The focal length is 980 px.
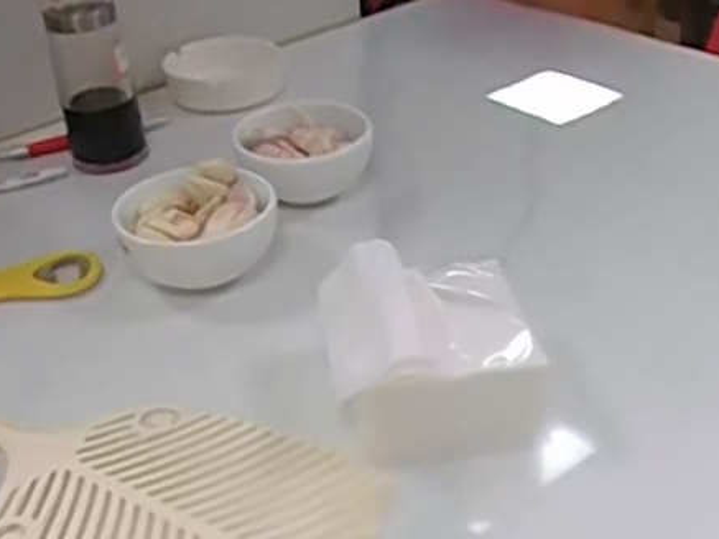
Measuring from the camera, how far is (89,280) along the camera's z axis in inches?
24.65

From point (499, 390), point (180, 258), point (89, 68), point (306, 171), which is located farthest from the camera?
point (89, 68)

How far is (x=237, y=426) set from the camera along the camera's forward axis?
1.631 feet

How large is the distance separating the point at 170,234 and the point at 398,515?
8.91 inches

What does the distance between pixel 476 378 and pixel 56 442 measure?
0.685 ft

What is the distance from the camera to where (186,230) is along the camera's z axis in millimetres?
591

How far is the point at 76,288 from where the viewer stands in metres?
0.623

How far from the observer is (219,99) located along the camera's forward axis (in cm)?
83.6

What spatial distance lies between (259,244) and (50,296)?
14.1 centimetres

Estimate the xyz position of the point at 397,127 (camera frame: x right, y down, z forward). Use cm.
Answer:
(3.1, -11.8, 81.2)

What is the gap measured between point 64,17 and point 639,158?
1.387 feet

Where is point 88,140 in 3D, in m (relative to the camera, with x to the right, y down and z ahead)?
(-0.208, -0.099, 0.752)

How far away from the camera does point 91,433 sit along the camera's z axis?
49.1cm

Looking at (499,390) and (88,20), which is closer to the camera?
(499,390)

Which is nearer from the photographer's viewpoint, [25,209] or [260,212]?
[260,212]

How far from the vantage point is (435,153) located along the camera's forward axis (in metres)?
0.771

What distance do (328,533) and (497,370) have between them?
0.346ft

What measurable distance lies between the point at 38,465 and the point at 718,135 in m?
0.519

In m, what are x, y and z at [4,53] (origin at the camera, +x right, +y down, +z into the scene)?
(-0.271, -0.165, 0.747)

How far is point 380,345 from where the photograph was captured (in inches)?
17.57

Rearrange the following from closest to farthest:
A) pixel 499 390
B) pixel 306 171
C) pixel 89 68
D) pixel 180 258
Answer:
pixel 499 390 < pixel 180 258 < pixel 306 171 < pixel 89 68

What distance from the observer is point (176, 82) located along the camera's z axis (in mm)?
864

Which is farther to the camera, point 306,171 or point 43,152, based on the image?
point 43,152
